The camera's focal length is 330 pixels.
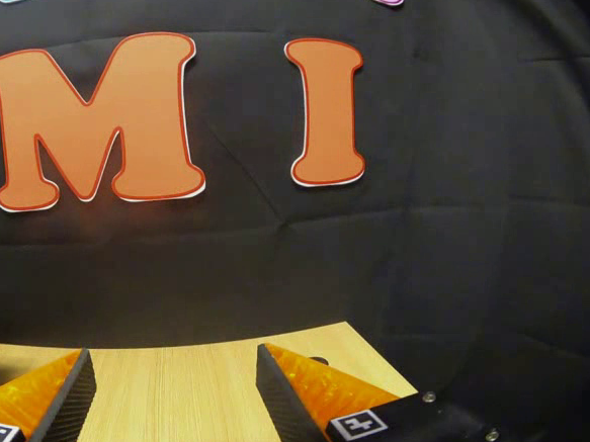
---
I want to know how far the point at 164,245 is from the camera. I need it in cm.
About 51.5 cm from the camera.
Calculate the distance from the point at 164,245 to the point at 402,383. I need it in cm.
51.2 cm
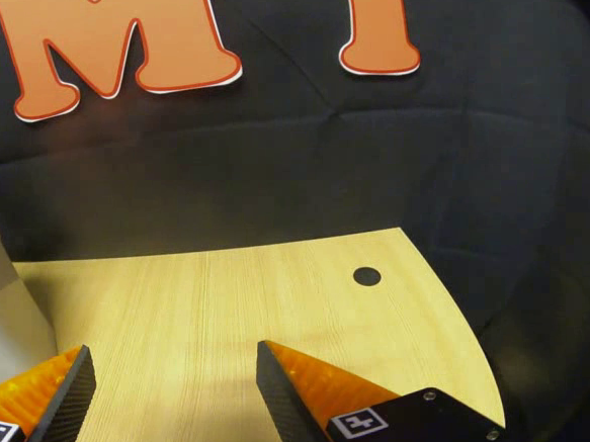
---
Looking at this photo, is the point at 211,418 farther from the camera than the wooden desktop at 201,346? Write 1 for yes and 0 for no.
0
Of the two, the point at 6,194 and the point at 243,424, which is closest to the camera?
The point at 243,424 is nearer.
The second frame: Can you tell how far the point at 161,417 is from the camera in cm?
Roughly 33.9 cm.
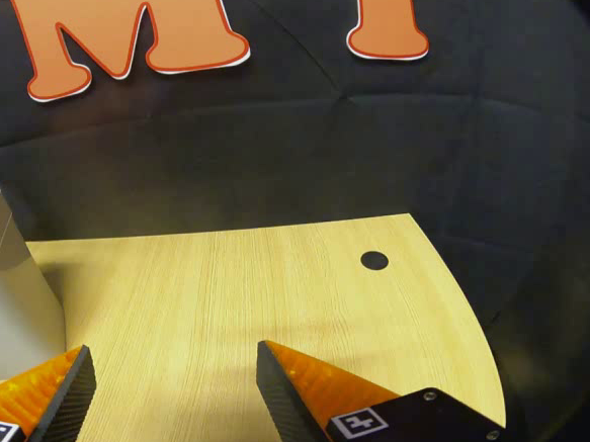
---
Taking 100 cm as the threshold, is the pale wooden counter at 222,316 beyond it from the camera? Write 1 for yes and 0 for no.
0
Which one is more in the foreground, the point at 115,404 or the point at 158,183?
That's the point at 115,404.
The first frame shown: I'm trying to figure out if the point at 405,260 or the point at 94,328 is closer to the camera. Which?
the point at 94,328
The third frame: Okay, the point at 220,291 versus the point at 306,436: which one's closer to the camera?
Pretty sure it's the point at 306,436.
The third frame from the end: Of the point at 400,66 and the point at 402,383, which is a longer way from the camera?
The point at 400,66, it's more distant.
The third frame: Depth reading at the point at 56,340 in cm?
Roughly 37.3 cm.
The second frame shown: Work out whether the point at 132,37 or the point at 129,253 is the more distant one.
The point at 129,253 is further away.
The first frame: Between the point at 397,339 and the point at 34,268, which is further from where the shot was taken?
The point at 397,339 lies farther out.
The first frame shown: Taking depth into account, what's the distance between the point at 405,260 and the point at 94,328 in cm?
Looks like 69.2 cm.
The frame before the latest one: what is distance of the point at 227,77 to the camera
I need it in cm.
Roughly 41.7 cm.
